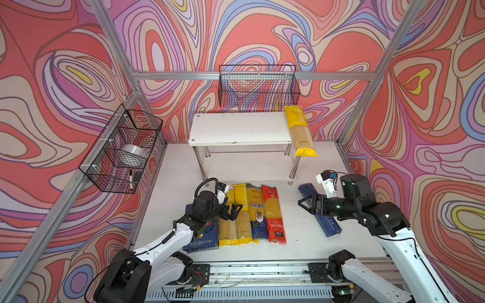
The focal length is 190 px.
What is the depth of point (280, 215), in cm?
90.0
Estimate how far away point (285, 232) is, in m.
0.86
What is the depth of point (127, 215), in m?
0.89
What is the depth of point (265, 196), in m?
0.95
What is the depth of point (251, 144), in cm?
75.0
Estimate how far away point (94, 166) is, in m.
0.64
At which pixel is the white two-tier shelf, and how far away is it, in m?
(265, 128), 0.802 m
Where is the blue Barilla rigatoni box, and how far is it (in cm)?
(208, 238), 77.3 cm
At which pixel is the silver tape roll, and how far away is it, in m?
(131, 151), 0.748 m
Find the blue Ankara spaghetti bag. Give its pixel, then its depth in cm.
(258, 206), 91.3 cm
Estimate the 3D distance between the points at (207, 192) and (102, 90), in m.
0.59
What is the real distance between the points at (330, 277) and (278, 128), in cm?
63.6
